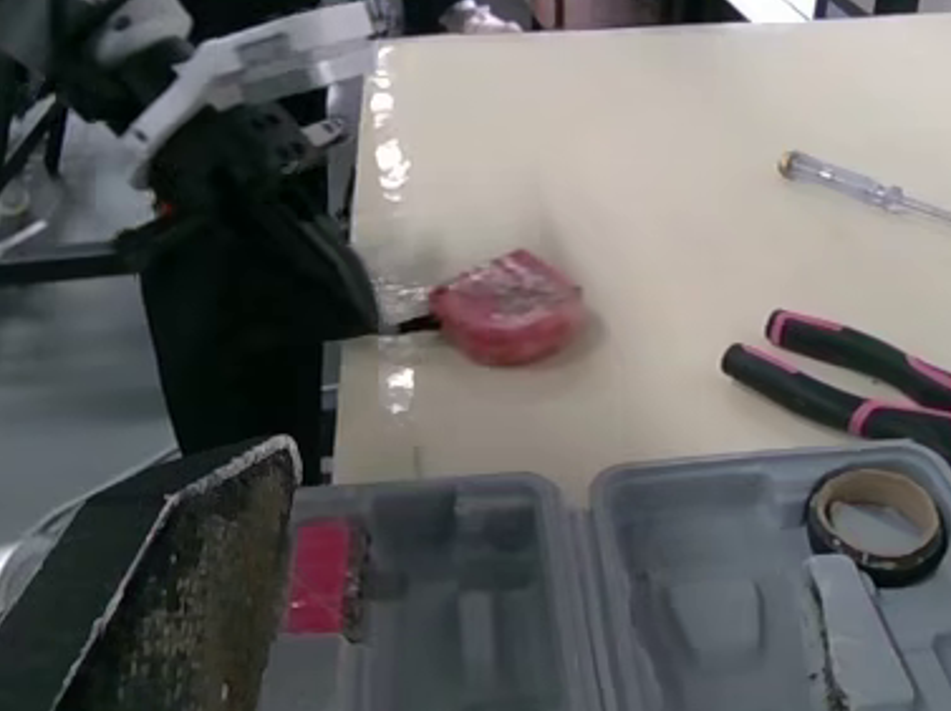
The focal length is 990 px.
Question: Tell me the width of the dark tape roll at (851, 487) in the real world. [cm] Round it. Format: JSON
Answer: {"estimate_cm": 4}

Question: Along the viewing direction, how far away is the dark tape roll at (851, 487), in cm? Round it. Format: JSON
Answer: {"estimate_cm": 32}

